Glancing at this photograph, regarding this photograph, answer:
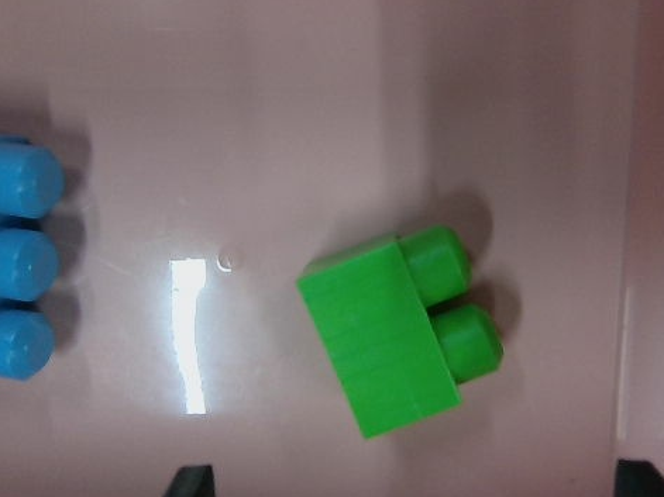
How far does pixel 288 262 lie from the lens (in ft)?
0.86

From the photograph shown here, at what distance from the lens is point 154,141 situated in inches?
10.26

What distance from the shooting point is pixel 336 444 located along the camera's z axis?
0.27 m

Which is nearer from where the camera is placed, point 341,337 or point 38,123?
point 341,337

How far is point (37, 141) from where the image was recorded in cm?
26.6

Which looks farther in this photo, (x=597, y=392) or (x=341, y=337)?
(x=597, y=392)

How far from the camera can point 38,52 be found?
261 millimetres

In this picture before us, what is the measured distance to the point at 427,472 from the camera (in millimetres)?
269

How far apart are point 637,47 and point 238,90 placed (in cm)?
14.9

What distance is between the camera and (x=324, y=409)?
0.27 meters

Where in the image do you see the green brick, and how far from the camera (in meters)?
(394, 335), 0.228 meters

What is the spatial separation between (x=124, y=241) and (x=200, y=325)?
46 mm

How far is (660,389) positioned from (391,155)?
0.418ft

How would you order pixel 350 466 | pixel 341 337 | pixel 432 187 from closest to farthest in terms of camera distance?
1. pixel 341 337
2. pixel 432 187
3. pixel 350 466

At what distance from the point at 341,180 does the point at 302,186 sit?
0.051 ft

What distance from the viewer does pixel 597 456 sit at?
26.0cm

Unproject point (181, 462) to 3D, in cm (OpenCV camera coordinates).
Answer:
(-6.3, 9.0, 28.0)

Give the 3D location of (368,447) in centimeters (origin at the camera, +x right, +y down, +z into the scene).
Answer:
(1.5, 8.2, 27.0)
